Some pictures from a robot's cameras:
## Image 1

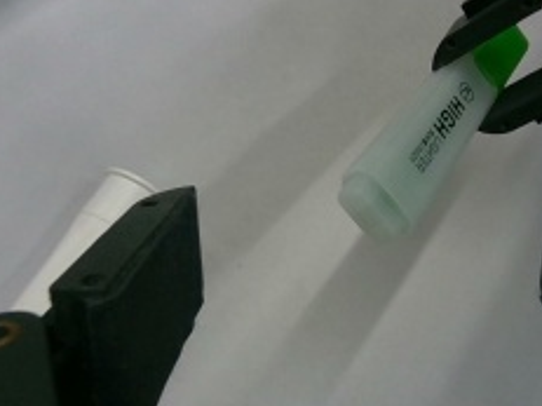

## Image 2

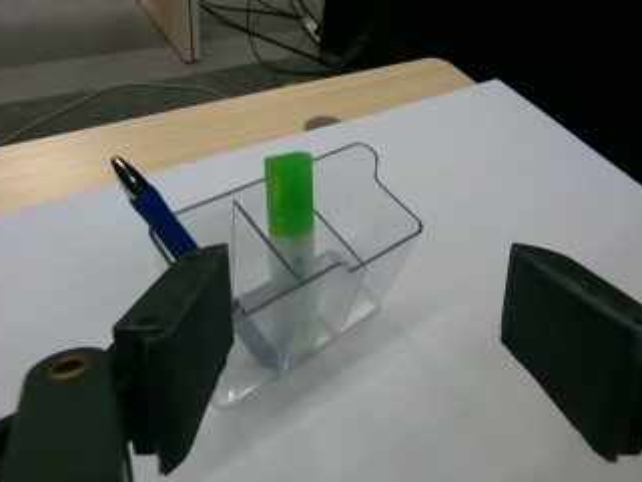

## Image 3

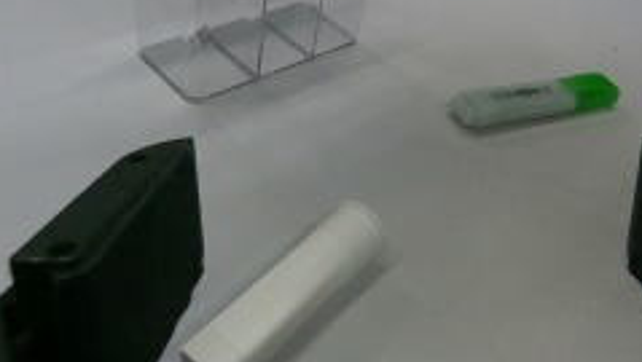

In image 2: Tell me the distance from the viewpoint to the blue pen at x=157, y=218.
18.0cm
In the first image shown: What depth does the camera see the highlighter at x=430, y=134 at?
15.2cm
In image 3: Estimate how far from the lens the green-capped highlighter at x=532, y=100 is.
33.6cm
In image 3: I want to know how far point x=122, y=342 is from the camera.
7.2cm
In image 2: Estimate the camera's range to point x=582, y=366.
7.6cm
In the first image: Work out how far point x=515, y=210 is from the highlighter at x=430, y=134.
10.9cm
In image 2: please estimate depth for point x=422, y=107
47.0cm
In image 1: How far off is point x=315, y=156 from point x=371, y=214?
8.4cm
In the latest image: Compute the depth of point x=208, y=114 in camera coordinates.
30.8cm
